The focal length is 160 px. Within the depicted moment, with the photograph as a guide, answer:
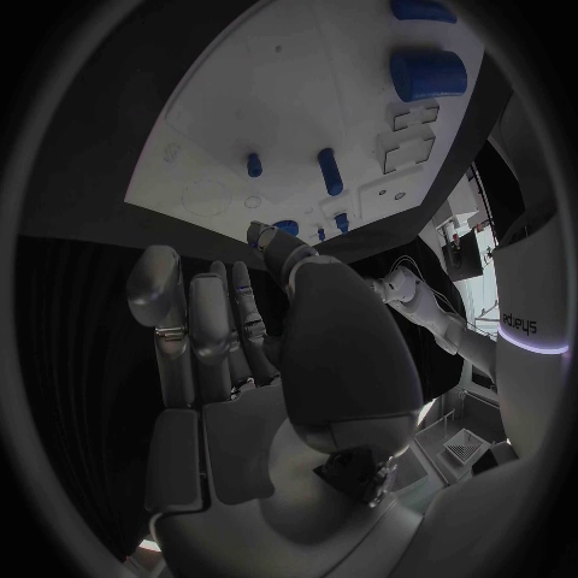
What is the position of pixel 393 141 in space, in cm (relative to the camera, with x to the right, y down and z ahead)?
(11.4, -12.4, 12.2)

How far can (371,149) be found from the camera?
0.494 feet

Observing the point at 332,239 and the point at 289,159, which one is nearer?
the point at 289,159

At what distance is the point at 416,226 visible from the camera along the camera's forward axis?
44.8 centimetres

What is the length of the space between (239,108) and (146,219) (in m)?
0.174

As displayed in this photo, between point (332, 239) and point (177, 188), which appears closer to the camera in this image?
point (177, 188)

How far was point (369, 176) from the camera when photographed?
0.196m

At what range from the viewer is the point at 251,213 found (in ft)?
0.767

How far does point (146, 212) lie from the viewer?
153 mm

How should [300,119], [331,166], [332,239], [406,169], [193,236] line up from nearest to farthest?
[300,119] → [331,166] → [406,169] → [193,236] → [332,239]

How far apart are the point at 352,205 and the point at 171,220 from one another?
0.949 ft

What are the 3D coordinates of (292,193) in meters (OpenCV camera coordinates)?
(0.009, -0.095, 0.191)

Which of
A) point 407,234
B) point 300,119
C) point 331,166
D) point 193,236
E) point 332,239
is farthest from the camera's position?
point 407,234

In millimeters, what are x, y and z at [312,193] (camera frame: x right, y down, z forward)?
(40, -110, 217)

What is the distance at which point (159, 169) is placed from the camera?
4.42 inches

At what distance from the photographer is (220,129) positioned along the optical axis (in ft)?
0.310

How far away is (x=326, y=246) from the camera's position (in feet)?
1.508

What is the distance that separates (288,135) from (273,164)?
31 mm

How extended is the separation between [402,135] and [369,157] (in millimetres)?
51

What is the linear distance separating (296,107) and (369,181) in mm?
165

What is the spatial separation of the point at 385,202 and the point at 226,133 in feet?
0.949

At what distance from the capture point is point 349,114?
110mm

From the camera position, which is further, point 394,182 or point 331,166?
point 394,182
